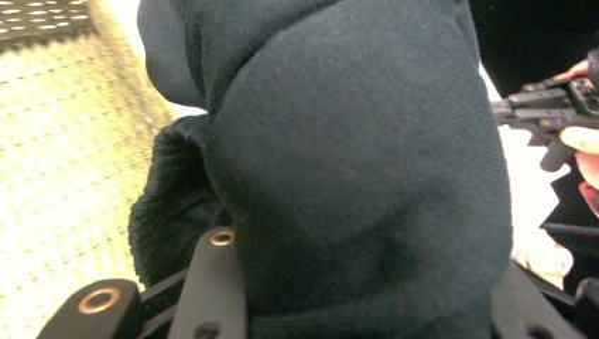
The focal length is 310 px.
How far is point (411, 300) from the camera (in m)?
0.06
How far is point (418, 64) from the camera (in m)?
0.06
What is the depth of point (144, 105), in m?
0.28
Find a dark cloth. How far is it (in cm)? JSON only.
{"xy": [355, 163], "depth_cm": 5.7}
